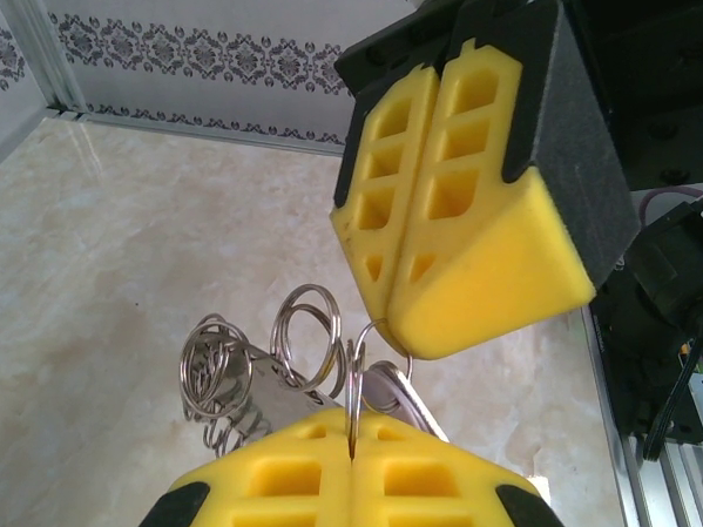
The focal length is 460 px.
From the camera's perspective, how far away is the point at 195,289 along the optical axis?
466 millimetres

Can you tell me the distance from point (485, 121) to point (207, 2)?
0.618 metres

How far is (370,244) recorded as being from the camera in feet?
0.331

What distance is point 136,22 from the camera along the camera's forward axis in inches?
24.27

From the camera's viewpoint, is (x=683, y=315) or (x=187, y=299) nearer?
(x=683, y=315)

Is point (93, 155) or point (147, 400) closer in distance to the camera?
point (147, 400)

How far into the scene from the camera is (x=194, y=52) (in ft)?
2.084

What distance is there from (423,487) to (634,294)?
0.422 m

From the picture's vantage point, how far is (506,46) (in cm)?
9.1

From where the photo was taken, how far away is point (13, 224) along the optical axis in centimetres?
50.9

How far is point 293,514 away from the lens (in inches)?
2.32

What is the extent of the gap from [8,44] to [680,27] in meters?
0.782

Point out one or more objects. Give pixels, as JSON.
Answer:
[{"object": "keyring", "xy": [282, 335]}]

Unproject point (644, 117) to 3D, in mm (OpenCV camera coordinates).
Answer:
(73, -36, 114)

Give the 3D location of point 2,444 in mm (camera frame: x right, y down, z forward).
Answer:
(-276, 143, 359)

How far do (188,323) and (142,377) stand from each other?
6.4 cm

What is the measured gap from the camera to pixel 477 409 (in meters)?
0.399

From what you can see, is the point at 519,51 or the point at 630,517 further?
the point at 630,517
